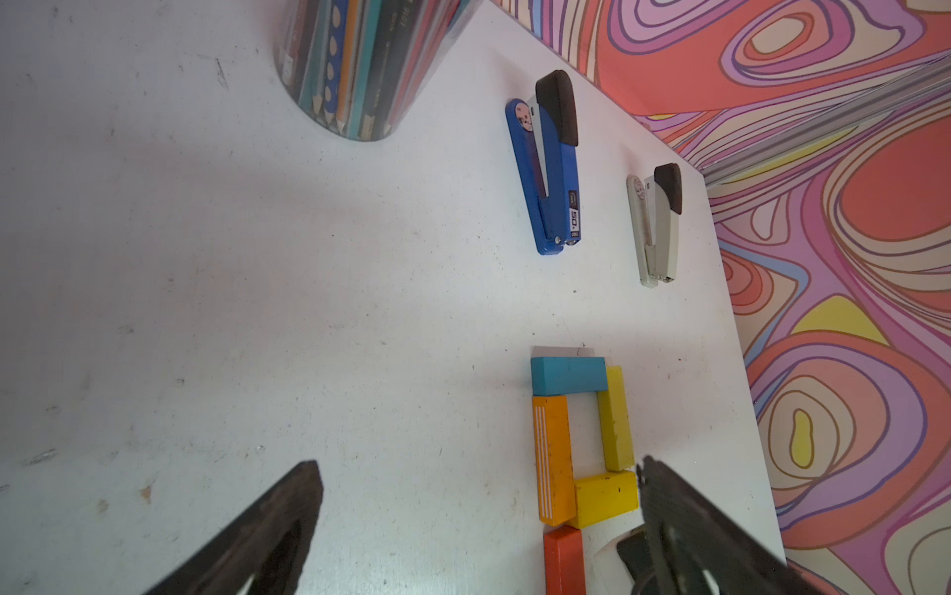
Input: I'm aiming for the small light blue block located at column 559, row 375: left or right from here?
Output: right
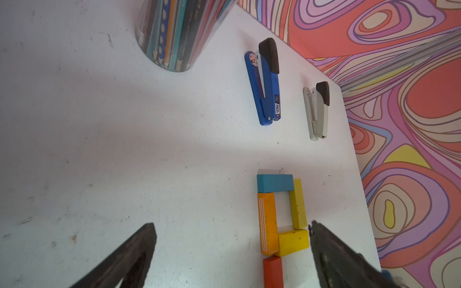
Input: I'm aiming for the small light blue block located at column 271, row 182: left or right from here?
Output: right
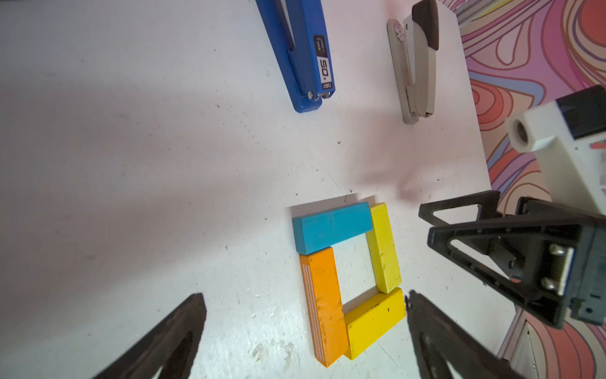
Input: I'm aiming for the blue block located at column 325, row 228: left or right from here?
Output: right
